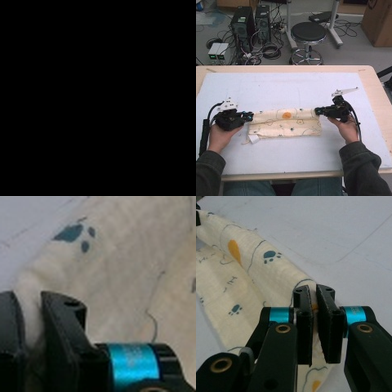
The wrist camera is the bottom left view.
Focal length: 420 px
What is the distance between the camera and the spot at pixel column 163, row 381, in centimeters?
roughly 8.4 cm
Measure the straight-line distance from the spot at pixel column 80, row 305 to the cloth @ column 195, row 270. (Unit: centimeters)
roughly 13.2 cm
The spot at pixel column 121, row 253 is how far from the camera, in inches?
roughly 6.4 in
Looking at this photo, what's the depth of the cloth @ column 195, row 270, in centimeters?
roughly 22.5 cm
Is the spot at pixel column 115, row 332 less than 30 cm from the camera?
yes
